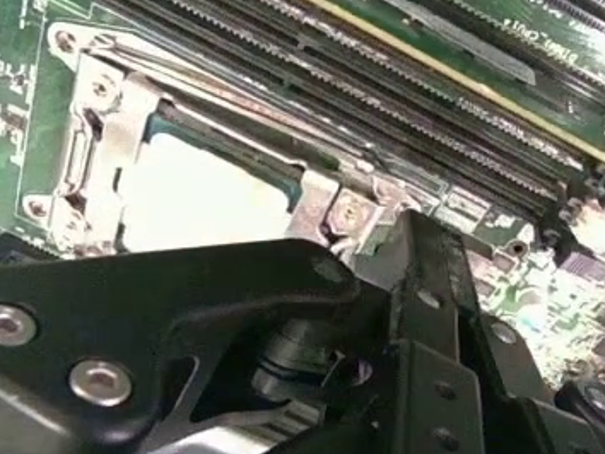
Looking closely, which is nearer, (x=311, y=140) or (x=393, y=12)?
(x=393, y=12)

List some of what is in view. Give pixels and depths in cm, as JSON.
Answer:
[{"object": "cpu", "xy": [200, 193], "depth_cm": 18.7}]

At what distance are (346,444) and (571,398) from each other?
4.9 cm

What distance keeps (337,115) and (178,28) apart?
43mm

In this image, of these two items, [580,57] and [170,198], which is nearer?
[580,57]

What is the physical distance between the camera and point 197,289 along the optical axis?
93mm

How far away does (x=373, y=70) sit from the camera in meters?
0.161

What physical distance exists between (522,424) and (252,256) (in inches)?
1.89

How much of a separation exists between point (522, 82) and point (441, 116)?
2.0 centimetres

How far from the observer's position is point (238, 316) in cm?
9.5

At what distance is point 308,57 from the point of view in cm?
16.3

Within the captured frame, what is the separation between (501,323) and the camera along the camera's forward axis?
0.128 metres

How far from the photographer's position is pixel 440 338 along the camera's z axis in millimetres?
107

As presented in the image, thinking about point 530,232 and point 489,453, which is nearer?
point 489,453

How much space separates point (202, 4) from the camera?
164mm

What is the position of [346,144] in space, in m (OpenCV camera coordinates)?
(0.011, -0.021, 0.175)

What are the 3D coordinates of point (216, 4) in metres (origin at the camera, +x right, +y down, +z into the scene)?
(-0.019, -0.051, 0.163)

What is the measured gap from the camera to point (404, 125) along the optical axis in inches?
6.62
